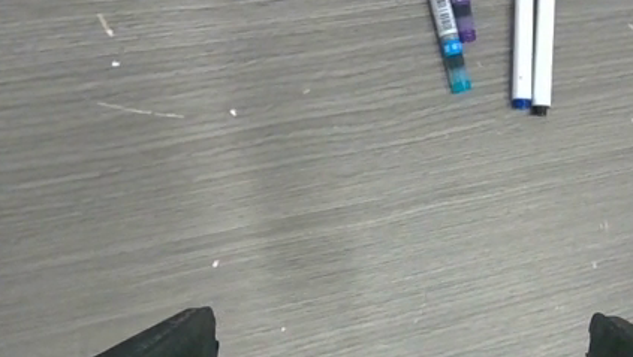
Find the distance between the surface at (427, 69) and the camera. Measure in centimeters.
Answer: Approximately 33.7cm.
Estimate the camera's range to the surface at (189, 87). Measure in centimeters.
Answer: 32.1cm from the camera.
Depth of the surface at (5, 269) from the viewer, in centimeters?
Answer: About 30.6cm from the camera.
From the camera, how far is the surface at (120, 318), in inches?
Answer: The camera is 12.2in from the surface at (120, 318).
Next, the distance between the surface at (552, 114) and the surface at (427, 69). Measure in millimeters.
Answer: Around 75mm.
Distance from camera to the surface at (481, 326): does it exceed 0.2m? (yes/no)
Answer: yes
